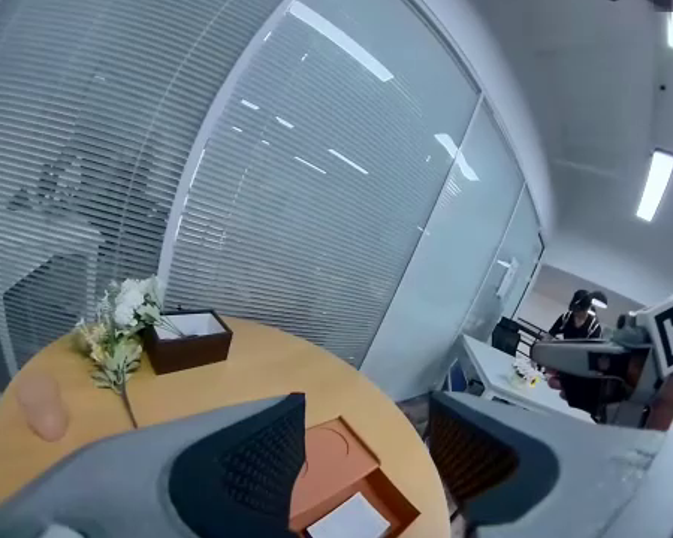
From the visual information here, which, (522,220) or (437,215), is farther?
(522,220)

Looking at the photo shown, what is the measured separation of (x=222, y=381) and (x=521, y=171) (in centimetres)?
252.8

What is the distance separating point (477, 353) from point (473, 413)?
1.867 m

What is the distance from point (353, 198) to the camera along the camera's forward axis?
963mm

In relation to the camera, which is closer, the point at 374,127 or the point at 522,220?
the point at 374,127

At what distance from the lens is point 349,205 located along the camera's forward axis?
967 millimetres

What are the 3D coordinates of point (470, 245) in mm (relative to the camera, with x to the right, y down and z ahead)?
(1013, -192, 1533)

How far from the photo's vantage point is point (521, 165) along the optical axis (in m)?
1.518

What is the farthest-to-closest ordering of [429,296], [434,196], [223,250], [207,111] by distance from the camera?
[429,296] → [434,196] → [223,250] → [207,111]

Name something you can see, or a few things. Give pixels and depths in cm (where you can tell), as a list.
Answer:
- box (337, 461): 34.4 cm
- package (346, 531)

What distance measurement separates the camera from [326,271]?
3.383 feet

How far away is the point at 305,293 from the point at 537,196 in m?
2.750

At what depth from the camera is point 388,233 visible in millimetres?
1119

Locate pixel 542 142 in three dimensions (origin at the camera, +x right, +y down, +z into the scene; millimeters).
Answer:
(2105, -1422, 1642)

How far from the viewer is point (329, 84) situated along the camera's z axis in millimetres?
739

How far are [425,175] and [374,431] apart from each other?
1.168 metres

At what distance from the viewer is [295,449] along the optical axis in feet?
0.262

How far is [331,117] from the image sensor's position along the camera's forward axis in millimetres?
794
